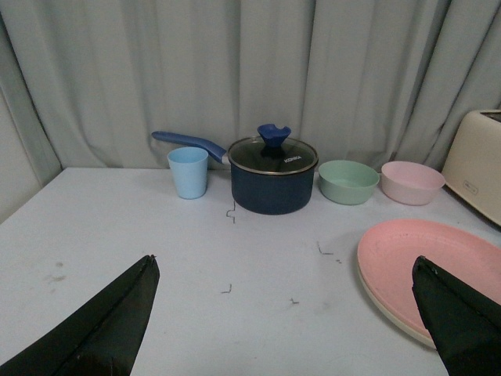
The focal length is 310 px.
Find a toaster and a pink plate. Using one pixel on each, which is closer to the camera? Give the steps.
Toaster: pixel (472, 168), depth ≈ 58.9 cm
Pink plate: pixel (390, 247), depth ≈ 47.6 cm
Comparison: 47.6 < 58.9
Closer: pink plate
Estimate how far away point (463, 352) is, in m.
0.080
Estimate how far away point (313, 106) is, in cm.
60.2
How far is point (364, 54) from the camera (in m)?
0.547
